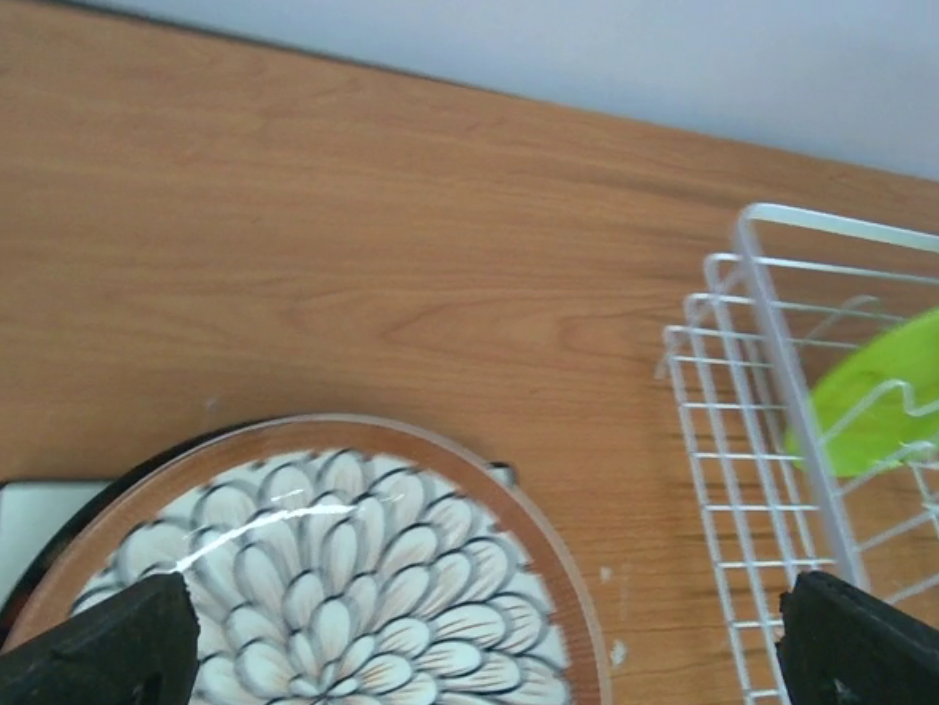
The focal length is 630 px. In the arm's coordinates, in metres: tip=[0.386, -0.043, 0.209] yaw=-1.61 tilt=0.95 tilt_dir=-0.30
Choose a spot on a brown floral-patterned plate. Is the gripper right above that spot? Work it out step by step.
Brown floral-patterned plate: at (354, 606)
Going straight down, the gripper lands at: (338, 666)
Gap right in the image: about 0.004 m
Gap up in the image: about 0.022 m
Image right, in the arm's axes = (cos(yaw), sin(yaw)) = (cos(-1.61), sin(-1.61)) = (-0.039, -0.999)
Image up, in the arm's axes = (-sin(yaw), cos(yaw)) = (0.999, -0.039)
Move = gap right * image right + gap up * image up = 0.004 * (-0.039, -0.999) + 0.022 * (0.999, -0.039) = (0.022, -0.005) m
New position = tip + move = (0.386, -0.043) + (0.022, -0.005) = (0.408, -0.048) m
Length of the move = sqrt(0.022^2 + (-0.005)^2) = 0.023 m
Lined up (within 0.02 m)? 0.023 >= 0.02, so no
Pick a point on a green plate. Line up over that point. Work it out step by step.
Green plate: at (928, 354)
Going straight down, the gripper lands at: (338, 666)
Gap right in the image: about 0.275 m
Gap up in the image: about 0.145 m
Image right, in the arm's axes = (cos(yaw), sin(yaw)) = (cos(-1.61), sin(-1.61)) = (-0.039, -0.999)
Image up, in the arm's axes = (-sin(yaw), cos(yaw)) = (0.999, -0.039)
Move = gap right * image right + gap up * image up = 0.275 * (-0.039, -0.999) + 0.145 * (0.999, -0.039) = (0.134, -0.280) m
New position = tip + move = (0.386, -0.043) + (0.134, -0.280) = (0.520, -0.323) m
Length of the move = sqrt(0.134^2 + (-0.280)^2) = 0.310 m
Already lined up (within 0.02 m)? 0.310 >= 0.02, so no
